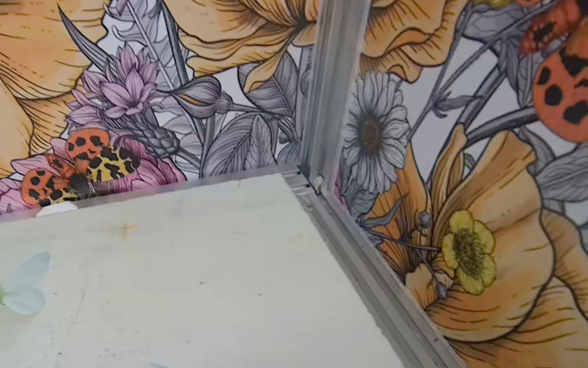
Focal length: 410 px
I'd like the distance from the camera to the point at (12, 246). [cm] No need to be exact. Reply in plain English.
The camera is separated from the point at (12, 246) by 38 cm.
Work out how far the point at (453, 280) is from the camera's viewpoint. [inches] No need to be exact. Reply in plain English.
The point at (453, 280) appears at a camera distance of 16 in.
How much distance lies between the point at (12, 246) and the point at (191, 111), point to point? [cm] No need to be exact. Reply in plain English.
A string stretched from the point at (12, 246) to the point at (191, 111) would measure 26 cm.
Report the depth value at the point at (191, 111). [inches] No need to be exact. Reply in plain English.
The point at (191, 111) lies at roughly 20 in from the camera.
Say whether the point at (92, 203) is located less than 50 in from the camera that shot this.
Yes.
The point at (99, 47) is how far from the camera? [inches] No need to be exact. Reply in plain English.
The point at (99, 47) appears at a camera distance of 17 in.
